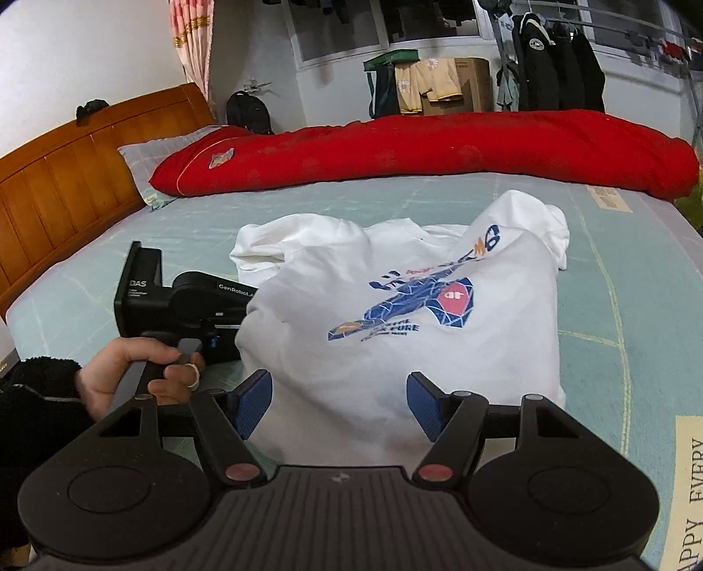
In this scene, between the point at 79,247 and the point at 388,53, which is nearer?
the point at 79,247

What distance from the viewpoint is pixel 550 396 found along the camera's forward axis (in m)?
0.129

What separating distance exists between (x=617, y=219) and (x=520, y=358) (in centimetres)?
46.8

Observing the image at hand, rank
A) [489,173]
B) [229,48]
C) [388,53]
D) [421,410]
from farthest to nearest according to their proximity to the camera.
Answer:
[229,48]
[388,53]
[489,173]
[421,410]

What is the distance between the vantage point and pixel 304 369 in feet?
0.528

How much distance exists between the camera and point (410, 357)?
17.1cm

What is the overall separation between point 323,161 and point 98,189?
1.045m

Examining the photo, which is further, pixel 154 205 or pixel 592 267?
pixel 154 205

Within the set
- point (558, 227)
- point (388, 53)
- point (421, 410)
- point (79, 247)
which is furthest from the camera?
point (388, 53)

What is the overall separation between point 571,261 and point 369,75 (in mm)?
1894

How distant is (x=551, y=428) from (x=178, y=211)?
1.092m

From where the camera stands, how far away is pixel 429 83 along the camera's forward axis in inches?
55.21

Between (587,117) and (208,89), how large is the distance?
1794 mm

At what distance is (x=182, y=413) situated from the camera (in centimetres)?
8.1

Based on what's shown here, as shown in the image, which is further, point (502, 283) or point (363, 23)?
point (363, 23)

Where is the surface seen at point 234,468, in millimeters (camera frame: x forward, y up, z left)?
(57, -33, 21)

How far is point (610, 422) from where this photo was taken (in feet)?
0.541

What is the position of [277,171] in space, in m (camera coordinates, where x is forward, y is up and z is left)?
(0.825, 0.354, 0.176)

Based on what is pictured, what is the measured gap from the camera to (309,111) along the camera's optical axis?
2.378 metres

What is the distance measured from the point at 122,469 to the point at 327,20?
2.847m

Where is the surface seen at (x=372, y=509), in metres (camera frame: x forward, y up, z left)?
(0.047, -0.035, -0.005)

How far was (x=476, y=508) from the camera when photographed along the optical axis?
1.78 inches

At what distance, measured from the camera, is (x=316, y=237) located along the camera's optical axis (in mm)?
418
